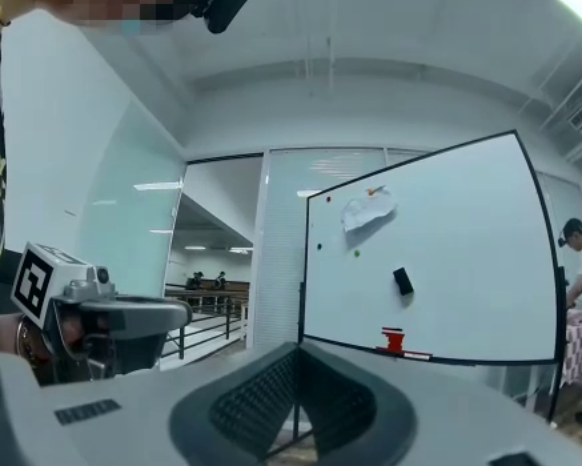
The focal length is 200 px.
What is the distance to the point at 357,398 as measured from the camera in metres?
0.063

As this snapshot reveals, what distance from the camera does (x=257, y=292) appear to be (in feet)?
4.650

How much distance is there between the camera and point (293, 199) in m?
1.571

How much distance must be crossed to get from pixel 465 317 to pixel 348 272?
539 millimetres

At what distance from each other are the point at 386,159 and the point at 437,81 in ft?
4.822

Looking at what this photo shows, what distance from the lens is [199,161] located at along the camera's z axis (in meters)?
1.901

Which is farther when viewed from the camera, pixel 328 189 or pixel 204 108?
pixel 204 108

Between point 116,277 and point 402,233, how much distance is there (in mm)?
1872

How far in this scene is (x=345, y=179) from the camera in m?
1.557

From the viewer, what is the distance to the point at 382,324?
0.754 m

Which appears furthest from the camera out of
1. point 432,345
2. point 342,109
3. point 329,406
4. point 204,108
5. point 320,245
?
point 204,108

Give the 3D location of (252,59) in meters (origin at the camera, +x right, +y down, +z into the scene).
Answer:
(-0.423, -1.874, 1.782)

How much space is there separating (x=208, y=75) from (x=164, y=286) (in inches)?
92.78

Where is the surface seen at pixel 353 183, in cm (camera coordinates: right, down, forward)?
(33.3, -26.9, 103.4)

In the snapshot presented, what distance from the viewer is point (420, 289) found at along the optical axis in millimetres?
679

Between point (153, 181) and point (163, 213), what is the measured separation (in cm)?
29.8

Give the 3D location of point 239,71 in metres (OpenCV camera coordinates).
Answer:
(-0.598, -1.852, 1.932)

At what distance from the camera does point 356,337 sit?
82.5 cm

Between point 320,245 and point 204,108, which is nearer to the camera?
point 320,245

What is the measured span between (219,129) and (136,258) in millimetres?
1466

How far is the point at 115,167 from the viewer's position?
4.036 ft

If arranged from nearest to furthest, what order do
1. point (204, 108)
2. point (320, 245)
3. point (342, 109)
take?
point (320, 245)
point (342, 109)
point (204, 108)

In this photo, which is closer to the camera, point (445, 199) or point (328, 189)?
point (445, 199)
